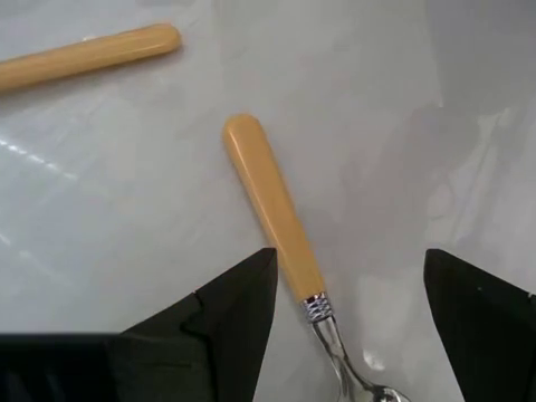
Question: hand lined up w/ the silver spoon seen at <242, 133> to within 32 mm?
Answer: nope

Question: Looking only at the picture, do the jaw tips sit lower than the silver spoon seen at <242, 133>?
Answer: yep

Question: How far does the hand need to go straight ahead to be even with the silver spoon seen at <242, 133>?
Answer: about 65 mm

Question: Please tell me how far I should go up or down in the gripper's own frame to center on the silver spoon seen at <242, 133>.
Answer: up: 28 mm

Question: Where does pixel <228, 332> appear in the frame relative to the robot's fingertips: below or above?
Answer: below

